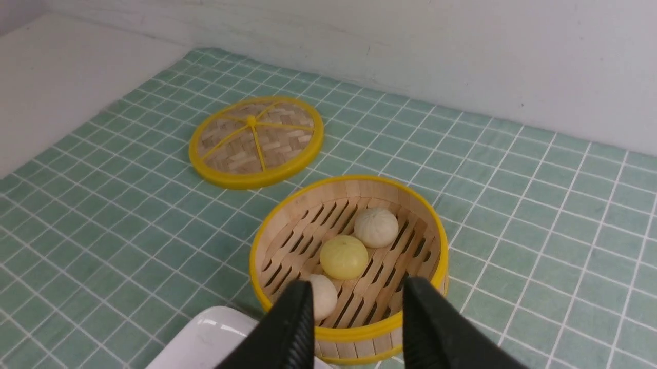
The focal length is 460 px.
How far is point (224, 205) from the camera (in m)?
0.698
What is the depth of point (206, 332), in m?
0.527
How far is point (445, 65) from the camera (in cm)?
72.1
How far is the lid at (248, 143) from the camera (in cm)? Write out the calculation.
True size: about 22.1 cm
Edges: (189, 155), (323, 130)
Size in the image = sqrt((323 - 189)^2 + (155 - 130)^2) = 136 px
Distance = focal length * true size / size in the image = 460 * 22.1 / 136 = 74.8 cm
